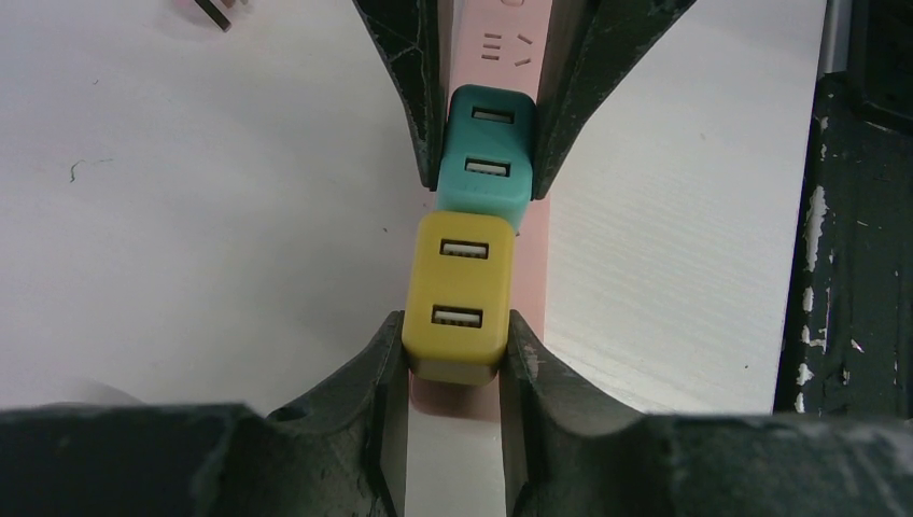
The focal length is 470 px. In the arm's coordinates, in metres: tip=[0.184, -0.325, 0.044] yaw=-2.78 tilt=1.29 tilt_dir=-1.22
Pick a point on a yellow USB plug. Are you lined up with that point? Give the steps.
Yellow USB plug: pixel (458, 302)
Going straight down, the gripper lands at: (458, 318)
Gap right in the picture ≈ -0.002 m
Gap up in the picture ≈ -0.008 m, after correcting for the viewing angle (in raw pixels, the point is above the landing spot)
Picture right, in the arm's axes = (cos(yaw), sin(yaw)) = (cos(-2.78), sin(-2.78)) = (-0.935, -0.354)
Picture up, in the arm's axes = (-sin(yaw), cos(yaw)) = (0.354, -0.935)
Move = gap right × picture right + gap up × picture up = -0.002 × (-0.935, -0.354) + (-0.008) × (0.354, -0.935) = (-0.001, 0.008) m
Goal = tip + move = (0.184, -0.325) + (-0.001, 0.008) = (0.183, -0.317) m
Length of the move = √((-0.001)² + 0.008²) = 0.008 m
Lined up (within 0.02 m)? 0.008 < 0.02, so yes
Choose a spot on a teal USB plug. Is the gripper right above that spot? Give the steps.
Teal USB plug: pixel (486, 164)
Going straight down, the gripper lands at: (458, 318)
Gap right in the picture ≈ 0.005 m
Gap up in the picture ≈ 0.031 m
Picture right, in the arm's axes = (cos(yaw), sin(yaw)) = (cos(-2.78), sin(-2.78)) = (-0.935, -0.354)
Picture up, in the arm's axes = (-sin(yaw), cos(yaw)) = (0.354, -0.935)
Move = gap right × picture right + gap up × picture up = 0.005 × (-0.935, -0.354) + 0.031 × (0.354, -0.935) = (0.006, -0.031) m
Goal = tip + move = (0.184, -0.325) + (0.006, -0.031) = (0.190, -0.356) m
Length of the move = √(0.006² + (-0.031)²) = 0.032 m
Lined up (within 0.02 m)? 0.032 ≥ 0.02, so no
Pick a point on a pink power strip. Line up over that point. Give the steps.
Pink power strip: pixel (502, 29)
Going straight down, the gripper lands at: (458, 318)
Gap right in the picture ≈ 0.019 m
Gap up in the picture ≈ 0.132 m
Picture right, in the arm's axes = (cos(yaw), sin(yaw)) = (cos(-2.78), sin(-2.78)) = (-0.935, -0.354)
Picture up, in the arm's axes = (-sin(yaw), cos(yaw)) = (0.354, -0.935)
Move = gap right × picture right + gap up × picture up = 0.019 × (-0.935, -0.354) + 0.132 × (0.354, -0.935) = (0.029, -0.130) m
Goal = tip + move = (0.184, -0.325) + (0.029, -0.130) = (0.213, -0.455) m
Length of the move = √(0.029² + (-0.130)²) = 0.133 m
Lined up already (within 0.02 m)? 0.133 ≥ 0.02, so no
